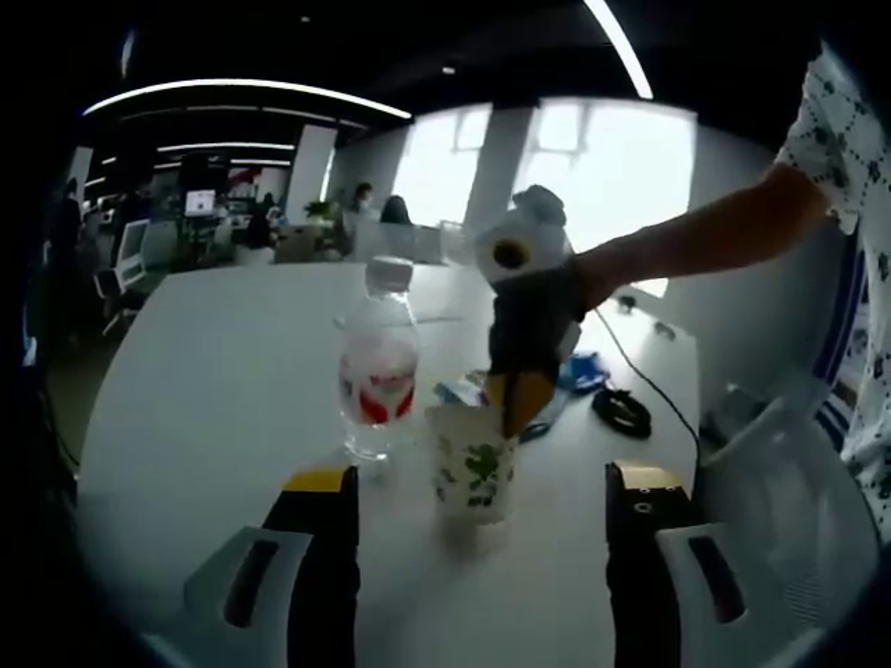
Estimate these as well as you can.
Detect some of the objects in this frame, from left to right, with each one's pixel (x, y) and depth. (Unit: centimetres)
1. office chair: [244, 256]; 169.1 cm
2. green potted plant: [318, 212]; 289.7 cm
3. clear plastic bottle: [379, 358]; 18.8 cm
4. office chair: [429, 247]; 197.2 cm
5. office chair: [455, 248]; 212.0 cm
6. white paper cup: [474, 465]; 18.2 cm
7. blue plastic packet: [582, 372]; 50.8 cm
8. black coiled cable: [617, 408]; 42.1 cm

